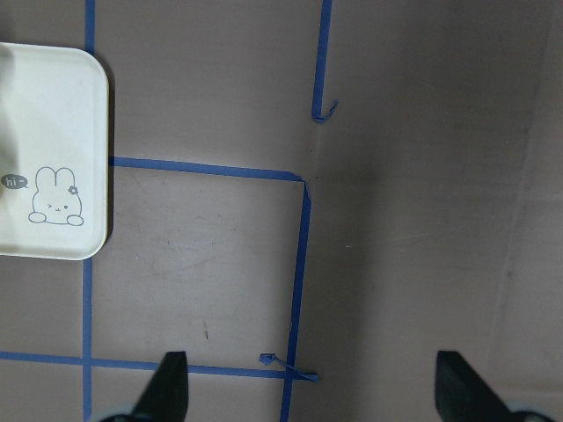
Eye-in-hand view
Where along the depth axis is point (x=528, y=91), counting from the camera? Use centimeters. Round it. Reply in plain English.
Close to 44 cm.

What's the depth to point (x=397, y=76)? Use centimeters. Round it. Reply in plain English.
Approximately 43 cm.

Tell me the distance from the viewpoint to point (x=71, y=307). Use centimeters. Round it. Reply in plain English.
Roughly 47 cm from the viewpoint.

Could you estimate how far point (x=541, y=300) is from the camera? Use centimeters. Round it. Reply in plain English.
I'd say 48 cm.

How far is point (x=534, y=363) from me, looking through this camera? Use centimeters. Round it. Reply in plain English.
50 cm or so.

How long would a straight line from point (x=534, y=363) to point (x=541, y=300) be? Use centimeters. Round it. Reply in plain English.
It comes to 8 cm.

